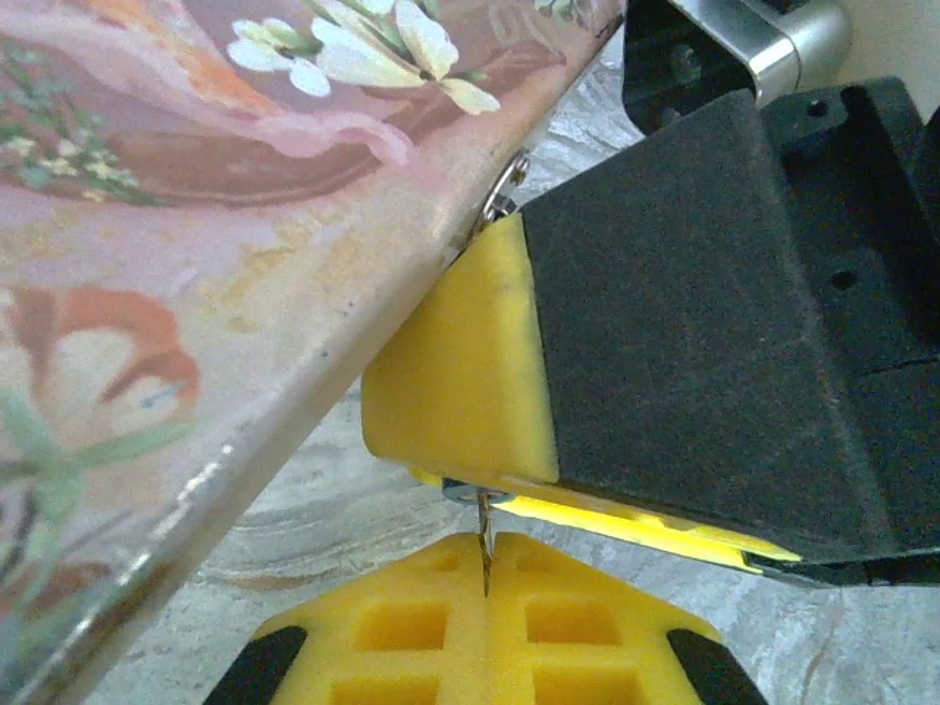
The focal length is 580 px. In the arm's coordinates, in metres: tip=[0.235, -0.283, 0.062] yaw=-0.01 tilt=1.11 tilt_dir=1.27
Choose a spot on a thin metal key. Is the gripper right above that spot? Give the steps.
Thin metal key: pixel (483, 538)
Going straight down, the gripper lands at: (485, 570)
Error right in the image ≈ -0.004 m
Error up in the image ≈ 0.003 m
Image right, in the arm's axes = (cos(yaw), sin(yaw)) = (cos(-0.01), sin(-0.01)) = (1.000, -0.010)
Image up, in the arm's axes = (-sin(yaw), cos(yaw)) = (0.010, 1.000)
Move = error right × image right + error up × image up = -0.004 × (1.000, -0.010) + 0.003 × (0.010, 1.000) = (-0.004, 0.003) m
Target = tip + move = (0.235, -0.283) + (-0.004, 0.003) = (0.231, -0.280) m
Distance to move = √((-0.004)² + 0.003²) = 0.005 m
Lined up (within 0.02 m)? 0.005 < 0.02, so yes
